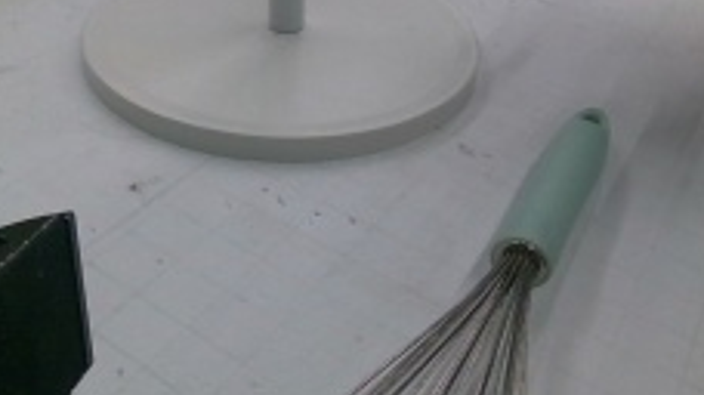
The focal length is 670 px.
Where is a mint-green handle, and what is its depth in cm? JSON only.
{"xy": [560, 180], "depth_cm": 25.7}
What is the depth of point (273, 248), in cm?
25.0
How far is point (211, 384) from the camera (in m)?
0.20
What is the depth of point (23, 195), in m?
0.26
